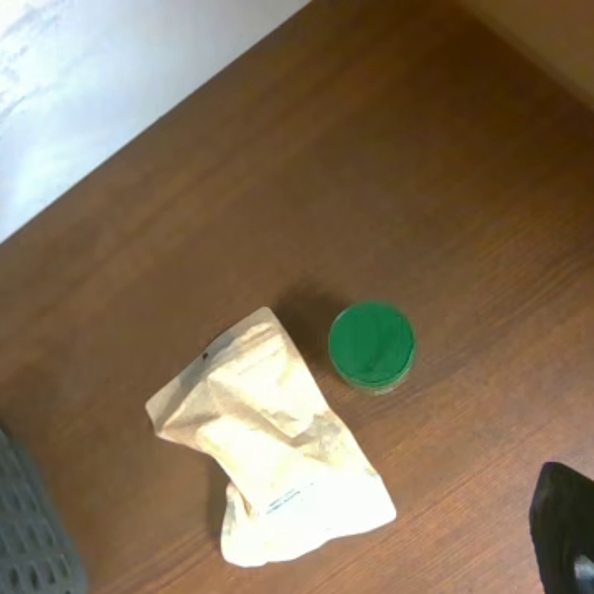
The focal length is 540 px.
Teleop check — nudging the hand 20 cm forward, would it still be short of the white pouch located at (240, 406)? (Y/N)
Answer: Y
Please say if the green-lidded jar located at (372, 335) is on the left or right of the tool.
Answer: For alignment with the green-lidded jar located at (372, 335), the direction of travel is right.
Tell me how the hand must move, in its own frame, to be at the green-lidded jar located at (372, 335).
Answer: Using the gripper's own axes, the move from the fingertips to the green-lidded jar located at (372, 335) is 8.5 cm to the right, 13.0 cm down and 29.4 cm forward.
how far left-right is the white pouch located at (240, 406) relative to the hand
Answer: For the fingers to line up with the white pouch located at (240, 406), the hand should shift 1.9 cm to the left.
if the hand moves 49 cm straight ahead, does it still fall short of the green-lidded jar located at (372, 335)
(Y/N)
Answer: N
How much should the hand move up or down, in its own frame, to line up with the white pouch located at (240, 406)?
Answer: The up/down move of the end effector in its own frame that lines it up with the white pouch located at (240, 406) is 21.3 cm down.
